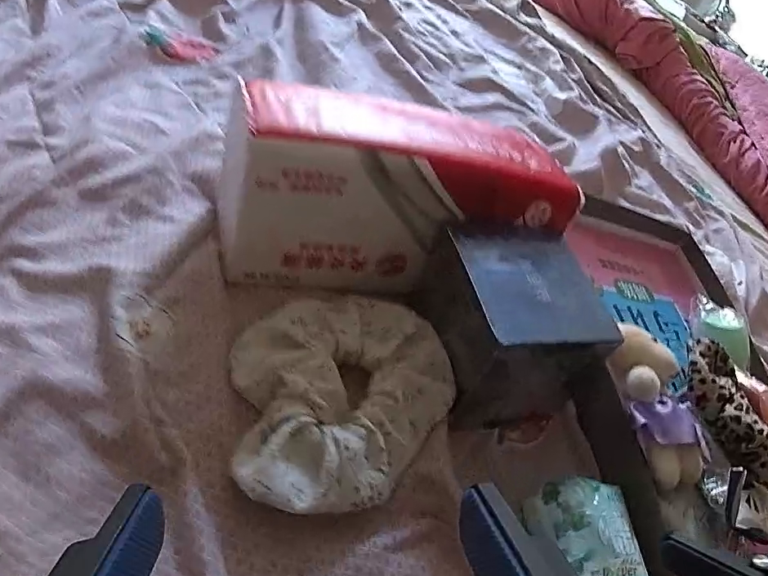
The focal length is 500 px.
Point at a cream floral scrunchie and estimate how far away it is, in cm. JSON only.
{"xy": [340, 397], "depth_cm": 19.5}
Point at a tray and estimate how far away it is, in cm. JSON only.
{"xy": [700, 261], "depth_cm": 34.8}
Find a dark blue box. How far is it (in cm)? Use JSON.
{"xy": [525, 326], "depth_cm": 19.0}
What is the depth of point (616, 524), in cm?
18.3
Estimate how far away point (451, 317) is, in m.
0.219
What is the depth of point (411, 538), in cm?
18.7
